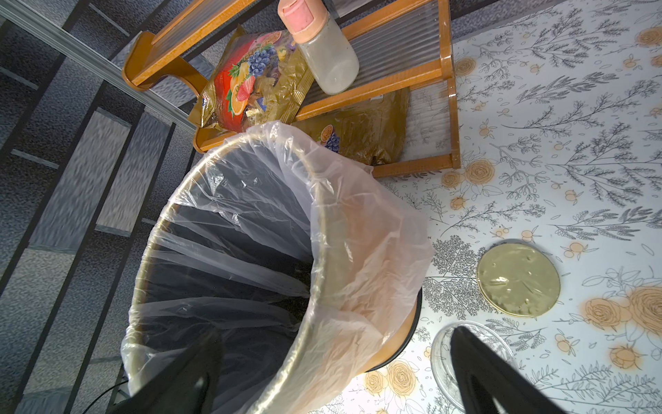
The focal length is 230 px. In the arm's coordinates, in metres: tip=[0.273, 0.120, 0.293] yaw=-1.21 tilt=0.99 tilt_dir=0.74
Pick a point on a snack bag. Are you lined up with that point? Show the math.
Snack bag: at (260, 82)
Where the gripper would land if it went straight down: (434, 328)
Error right in the picture ≈ -0.173 m
Error up in the picture ≈ 0.322 m
Picture right, in the arm's axes = (cos(yaw), sin(yaw)) = (cos(-1.21), sin(-1.21)) = (0.353, -0.936)
Picture up, in the arm's axes = (-sin(yaw), cos(yaw)) = (0.936, 0.353)
Move = error right · picture right + error up · picture up = -0.173 · (0.353, -0.936) + 0.322 · (0.936, 0.353) = (0.240, 0.276) m
Target = tip + move = (0.273, 0.120) + (0.240, 0.276) = (0.513, 0.396) m
Distance to move = √(0.240² + 0.276²) = 0.366 m
Lined up (within 0.02 m)? 0.366 ≥ 0.02, so no
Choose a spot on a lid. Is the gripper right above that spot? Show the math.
Lid: at (304, 15)
Where the gripper would land if it went straight down: (434, 328)
Error right in the picture ≈ -0.052 m
Error up in the picture ≈ 0.295 m
Picture right, in the arm's axes = (cos(yaw), sin(yaw)) = (cos(-1.21), sin(-1.21)) = (0.353, -0.936)
Picture up, in the arm's axes = (-sin(yaw), cos(yaw)) = (0.936, 0.353)
Move = error right · picture right + error up · picture up = -0.052 · (0.353, -0.936) + 0.295 · (0.936, 0.353) = (0.258, 0.153) m
Target = tip + move = (0.273, 0.120) + (0.258, 0.153) = (0.531, 0.273) m
Distance to move = √(0.258² + 0.153²) = 0.300 m
Lined up (within 0.02 m)? 0.300 ≥ 0.02, so no
